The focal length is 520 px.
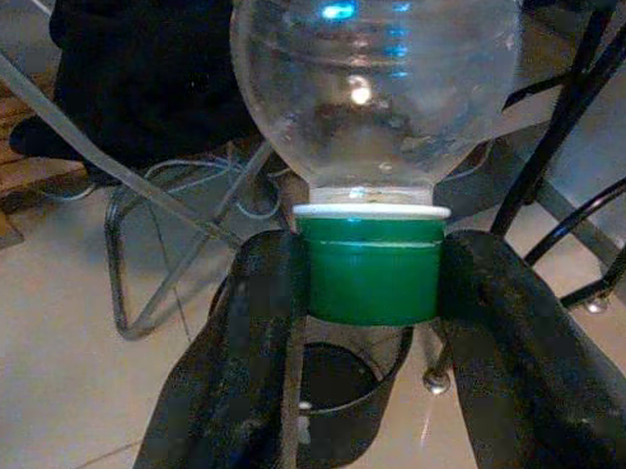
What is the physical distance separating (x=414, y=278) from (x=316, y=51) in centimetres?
4.6

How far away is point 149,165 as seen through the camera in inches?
23.55

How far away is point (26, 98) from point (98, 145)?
8.3cm

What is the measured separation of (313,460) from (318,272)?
69.0cm

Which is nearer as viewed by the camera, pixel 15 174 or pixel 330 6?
pixel 330 6

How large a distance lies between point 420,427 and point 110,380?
498mm

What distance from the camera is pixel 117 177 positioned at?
58.2 cm

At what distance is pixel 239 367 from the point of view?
63mm

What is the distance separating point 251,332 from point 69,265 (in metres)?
1.029

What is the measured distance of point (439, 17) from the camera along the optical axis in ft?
0.300

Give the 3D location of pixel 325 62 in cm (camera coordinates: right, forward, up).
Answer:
(0.2, 9.3, 3.2)

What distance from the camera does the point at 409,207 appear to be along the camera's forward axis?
0.091 m

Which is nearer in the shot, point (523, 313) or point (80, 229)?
point (523, 313)

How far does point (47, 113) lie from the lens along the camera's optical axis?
0.510 meters

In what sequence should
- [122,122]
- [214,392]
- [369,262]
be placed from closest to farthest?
[214,392] < [369,262] < [122,122]

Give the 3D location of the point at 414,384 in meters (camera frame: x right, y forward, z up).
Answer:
(0.164, 0.832, -0.242)

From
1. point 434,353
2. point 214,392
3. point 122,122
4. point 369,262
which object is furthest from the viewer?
point 434,353

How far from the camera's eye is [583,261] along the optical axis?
2.936ft

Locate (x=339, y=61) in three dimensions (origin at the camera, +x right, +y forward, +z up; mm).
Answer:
(5, 92, 32)

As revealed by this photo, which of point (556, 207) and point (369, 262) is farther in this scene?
point (556, 207)

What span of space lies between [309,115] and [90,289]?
94.9cm

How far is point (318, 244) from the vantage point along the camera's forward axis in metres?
0.094

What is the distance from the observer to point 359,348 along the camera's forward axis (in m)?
0.837
